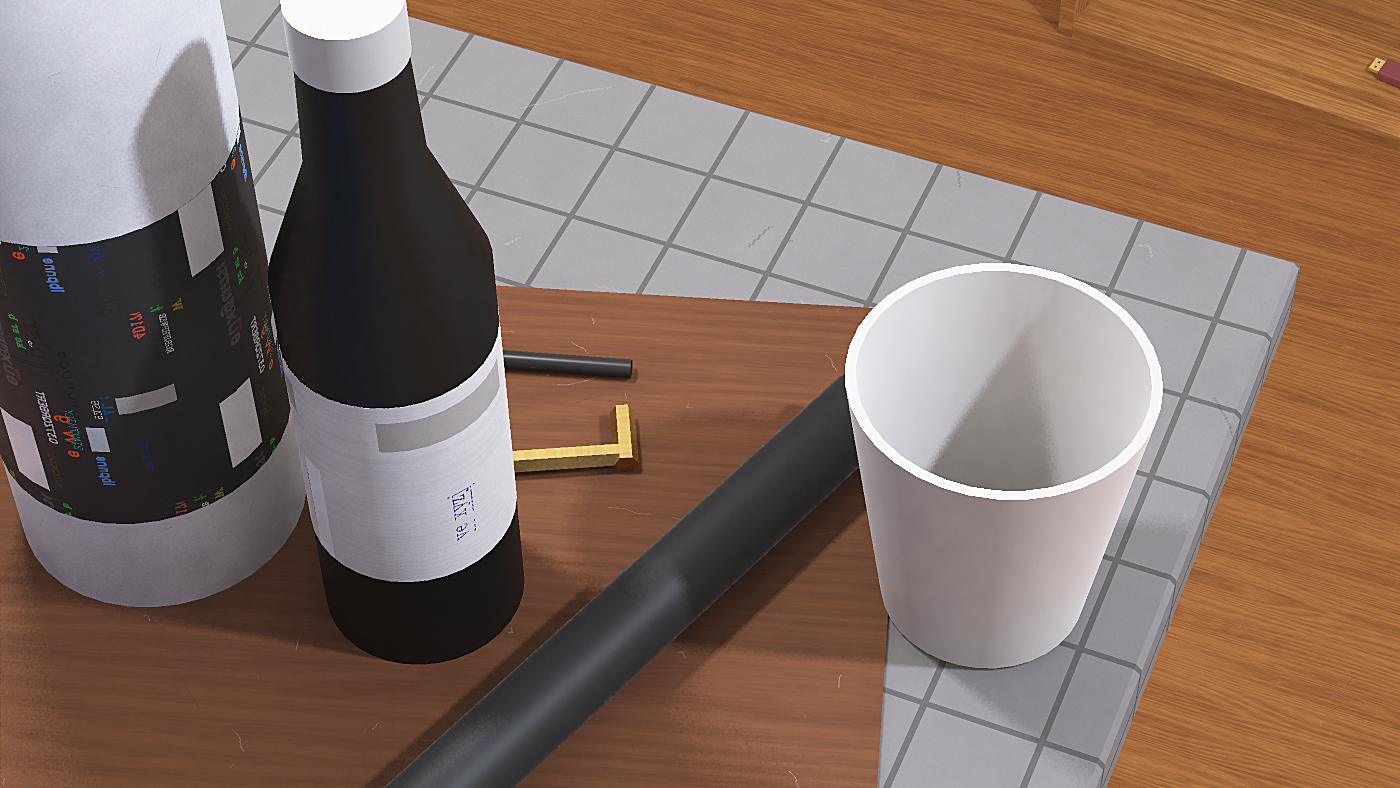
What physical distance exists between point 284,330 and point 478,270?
5.4 centimetres

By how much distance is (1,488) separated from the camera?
0.881 meters

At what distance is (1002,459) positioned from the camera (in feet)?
2.797

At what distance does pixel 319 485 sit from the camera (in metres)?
0.787

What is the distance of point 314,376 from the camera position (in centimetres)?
74.7

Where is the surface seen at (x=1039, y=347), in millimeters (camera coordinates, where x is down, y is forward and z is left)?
(-14, 821, -99)

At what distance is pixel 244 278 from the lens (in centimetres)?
78.4

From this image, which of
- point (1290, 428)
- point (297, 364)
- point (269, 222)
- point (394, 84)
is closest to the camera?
point (394, 84)

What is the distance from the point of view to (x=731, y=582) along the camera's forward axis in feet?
2.752

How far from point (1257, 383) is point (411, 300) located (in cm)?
32.1

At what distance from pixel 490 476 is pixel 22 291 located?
13.8 centimetres

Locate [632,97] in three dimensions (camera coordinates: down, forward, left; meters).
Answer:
(-0.105, 0.998, 0.024)

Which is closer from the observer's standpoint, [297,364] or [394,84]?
[394,84]

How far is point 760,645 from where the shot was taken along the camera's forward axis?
0.837 m

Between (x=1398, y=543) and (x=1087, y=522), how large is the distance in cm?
123.7

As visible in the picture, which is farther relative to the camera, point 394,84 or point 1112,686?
point 1112,686

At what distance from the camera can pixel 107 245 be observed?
736 mm
